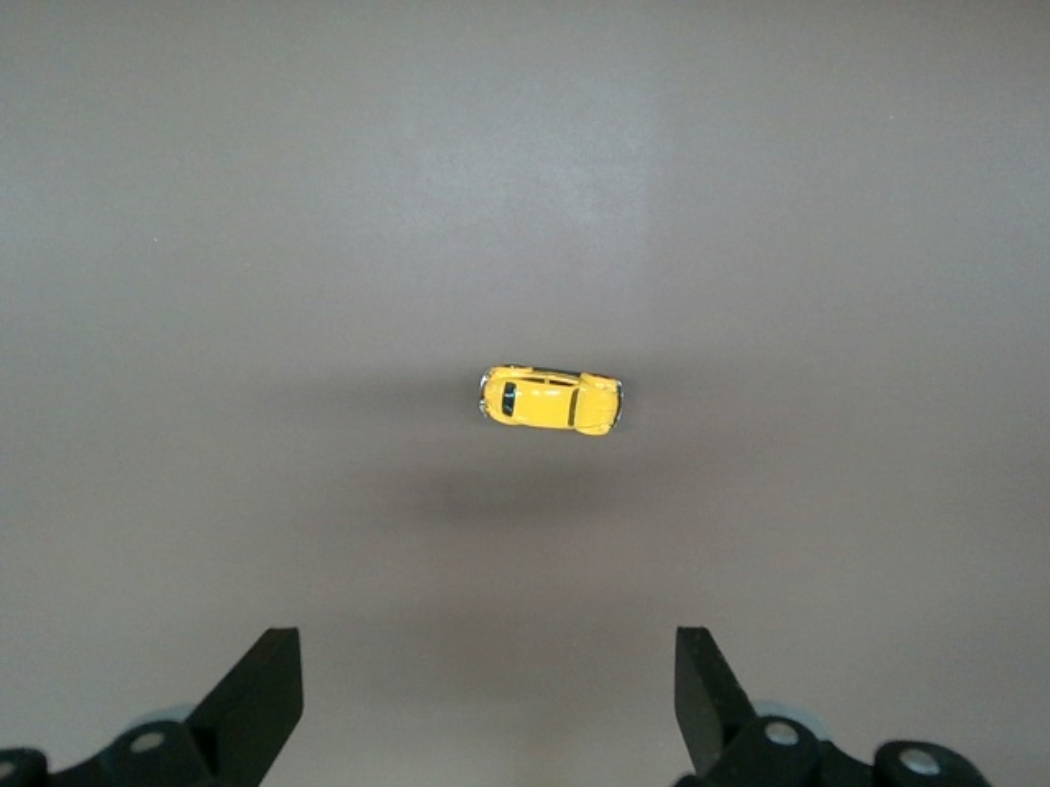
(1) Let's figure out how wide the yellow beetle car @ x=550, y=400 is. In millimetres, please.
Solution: 44
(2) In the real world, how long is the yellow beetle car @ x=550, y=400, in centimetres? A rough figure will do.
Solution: 11
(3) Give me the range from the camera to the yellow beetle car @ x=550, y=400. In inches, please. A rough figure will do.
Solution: 19
